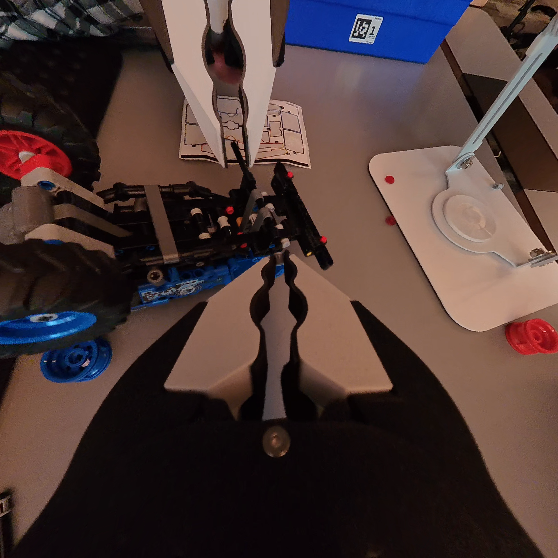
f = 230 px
### Between the point at column 52, row 263 and the point at column 392, row 188, which is nearer the lens? Answer in a sentence.
The closer one is the point at column 52, row 263.

### For this photo, is the point at column 56, row 351 or the point at column 400, row 518 closer to the camera? Answer in a sentence.
The point at column 400, row 518 is closer.

### 10 cm: is the point at column 358, row 110 farther than that from the camera? Return a boolean.
true

### I need to know which of the point at column 53, row 416 and the point at column 65, row 182 is farther from the camera. Answer in a sentence.
The more distant is the point at column 53, row 416.

